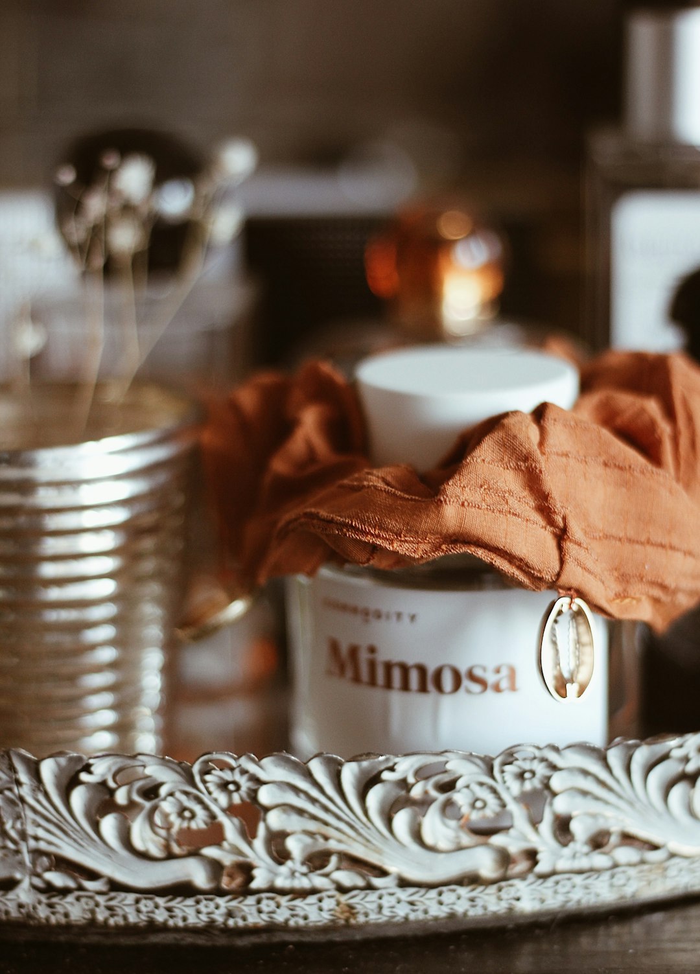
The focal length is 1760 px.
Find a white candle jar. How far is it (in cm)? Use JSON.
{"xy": [451, 604], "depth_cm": 38.2}
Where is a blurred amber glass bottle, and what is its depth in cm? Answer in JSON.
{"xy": [437, 271], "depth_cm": 57.7}
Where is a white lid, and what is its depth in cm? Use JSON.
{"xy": [451, 395], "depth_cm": 38.5}
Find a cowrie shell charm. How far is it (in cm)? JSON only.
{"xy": [568, 649], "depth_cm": 36.6}
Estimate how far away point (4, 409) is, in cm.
45.5
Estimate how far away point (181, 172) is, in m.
0.501
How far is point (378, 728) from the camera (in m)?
0.396
